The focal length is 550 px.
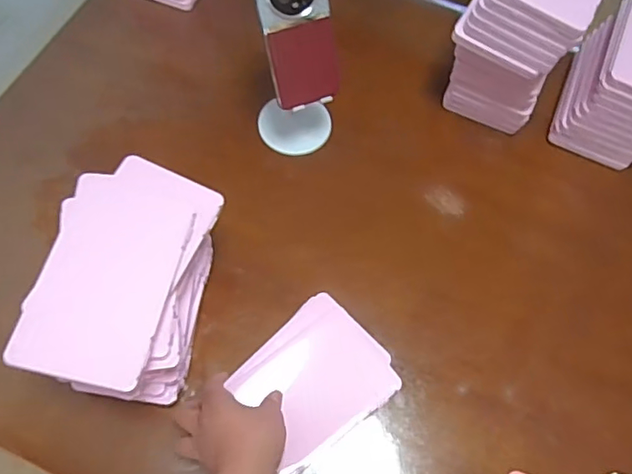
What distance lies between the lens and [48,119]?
27.95 inches

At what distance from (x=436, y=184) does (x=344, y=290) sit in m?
0.203

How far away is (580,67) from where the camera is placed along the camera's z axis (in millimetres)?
755

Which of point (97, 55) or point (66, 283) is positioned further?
point (97, 55)

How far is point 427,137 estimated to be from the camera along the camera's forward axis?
769mm

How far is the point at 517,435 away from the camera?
600mm

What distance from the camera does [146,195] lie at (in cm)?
52.8

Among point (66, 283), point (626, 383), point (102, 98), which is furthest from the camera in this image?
point (102, 98)

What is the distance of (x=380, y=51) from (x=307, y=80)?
295 millimetres

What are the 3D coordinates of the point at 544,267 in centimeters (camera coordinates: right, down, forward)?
(28.6, 3.8, 68.8)

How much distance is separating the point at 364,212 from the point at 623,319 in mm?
331

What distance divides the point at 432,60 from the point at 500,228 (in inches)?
11.22

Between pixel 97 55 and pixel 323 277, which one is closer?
pixel 323 277

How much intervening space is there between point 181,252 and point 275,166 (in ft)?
0.782

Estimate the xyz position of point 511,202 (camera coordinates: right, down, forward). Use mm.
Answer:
(260, -46, 729)

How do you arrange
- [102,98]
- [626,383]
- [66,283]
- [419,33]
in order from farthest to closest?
[419,33]
[102,98]
[626,383]
[66,283]

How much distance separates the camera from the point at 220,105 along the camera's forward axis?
0.750 m

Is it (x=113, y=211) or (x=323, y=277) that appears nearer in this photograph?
(x=113, y=211)

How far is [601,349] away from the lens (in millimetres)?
643

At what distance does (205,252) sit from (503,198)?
0.398 meters

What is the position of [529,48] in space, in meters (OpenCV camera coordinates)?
(0.231, -0.204, 0.590)

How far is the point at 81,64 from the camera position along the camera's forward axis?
30.18 inches

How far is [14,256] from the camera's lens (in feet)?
2.244
